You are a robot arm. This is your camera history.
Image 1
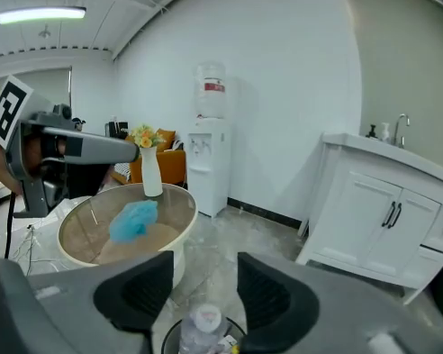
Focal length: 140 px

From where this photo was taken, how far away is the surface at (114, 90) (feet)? 8.1 ft
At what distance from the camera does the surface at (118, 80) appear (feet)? 7.9 ft
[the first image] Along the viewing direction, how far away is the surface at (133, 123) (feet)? 7.6 ft
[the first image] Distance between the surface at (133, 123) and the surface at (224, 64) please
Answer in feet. 7.1 ft
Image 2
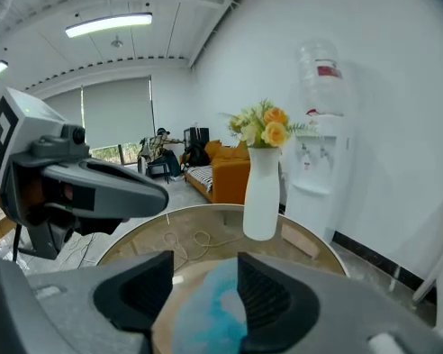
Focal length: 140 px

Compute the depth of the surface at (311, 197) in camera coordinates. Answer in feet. 2.5 ft
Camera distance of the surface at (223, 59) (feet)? 6.1 ft
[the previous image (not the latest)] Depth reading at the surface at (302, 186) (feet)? 3.4 ft
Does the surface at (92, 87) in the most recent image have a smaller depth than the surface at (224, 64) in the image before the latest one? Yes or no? No
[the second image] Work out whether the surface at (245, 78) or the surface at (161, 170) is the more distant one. The surface at (161, 170)
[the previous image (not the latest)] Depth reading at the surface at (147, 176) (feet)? 1.9 ft
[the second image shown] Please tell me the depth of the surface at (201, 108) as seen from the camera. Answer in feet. 9.7 ft
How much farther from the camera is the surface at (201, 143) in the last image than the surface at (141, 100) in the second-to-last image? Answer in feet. 2.8 ft
